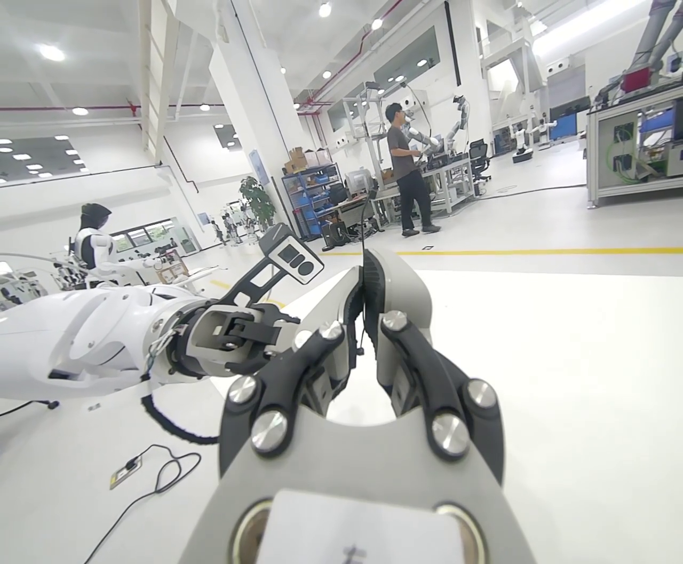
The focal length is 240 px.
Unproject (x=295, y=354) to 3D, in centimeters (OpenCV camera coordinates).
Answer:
(-2.2, 3.0, 7.9)

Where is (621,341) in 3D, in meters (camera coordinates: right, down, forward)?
(0.369, 0.109, 0.338)

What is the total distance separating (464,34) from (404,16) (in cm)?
142.7

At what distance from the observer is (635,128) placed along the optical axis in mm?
2087

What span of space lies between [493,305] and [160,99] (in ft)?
24.988

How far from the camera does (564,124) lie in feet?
16.413

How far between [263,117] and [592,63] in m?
5.964

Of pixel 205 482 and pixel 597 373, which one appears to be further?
pixel 205 482

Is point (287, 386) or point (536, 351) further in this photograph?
point (536, 351)

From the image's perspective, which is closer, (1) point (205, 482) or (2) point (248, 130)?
(1) point (205, 482)

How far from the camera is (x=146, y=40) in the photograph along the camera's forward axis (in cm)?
440.0

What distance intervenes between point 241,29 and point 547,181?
567.8 cm

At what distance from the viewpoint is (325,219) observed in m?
4.607

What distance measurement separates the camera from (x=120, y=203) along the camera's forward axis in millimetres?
5813

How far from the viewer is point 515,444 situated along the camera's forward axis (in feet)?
0.860

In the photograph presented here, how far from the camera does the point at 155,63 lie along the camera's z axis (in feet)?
15.460

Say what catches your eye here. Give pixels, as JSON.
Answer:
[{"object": "thin black zip tie", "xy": [362, 224]}]

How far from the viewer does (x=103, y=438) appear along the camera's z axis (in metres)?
1.496
